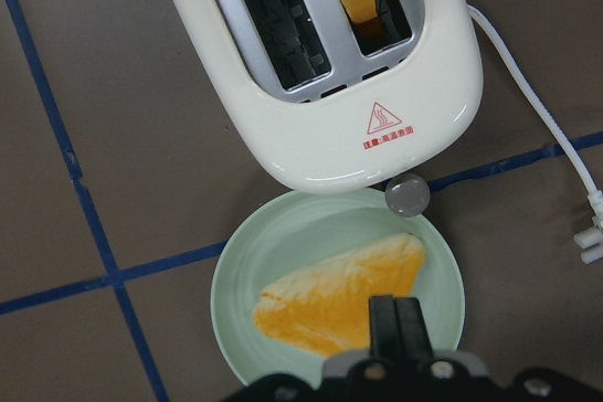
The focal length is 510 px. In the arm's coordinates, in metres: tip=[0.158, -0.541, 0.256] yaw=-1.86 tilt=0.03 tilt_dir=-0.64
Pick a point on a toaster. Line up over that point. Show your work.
Toaster: pixel (331, 99)
Where the gripper would land: (368, 194)
Error right in the image ≈ -0.020 m
Error up in the image ≈ 0.072 m
Image right, in the arm's axes = (cos(yaw), sin(yaw)) = (cos(-1.86), sin(-1.86)) = (-0.285, -0.958)
Image up, in the arm's axes = (-sin(yaw), cos(yaw)) = (0.958, -0.285)
Move = error right × image right + error up × image up = -0.020 × (-0.285, -0.958) + 0.072 × (0.958, -0.285) = (0.075, -0.001) m
New position = tip + move = (0.158, -0.541) + (0.075, -0.001) = (0.233, -0.542) m
Distance to move = √(0.075² + (-0.001)²) = 0.075 m
Lined up already (within 0.02 m)? 0.075 ≥ 0.02, so no
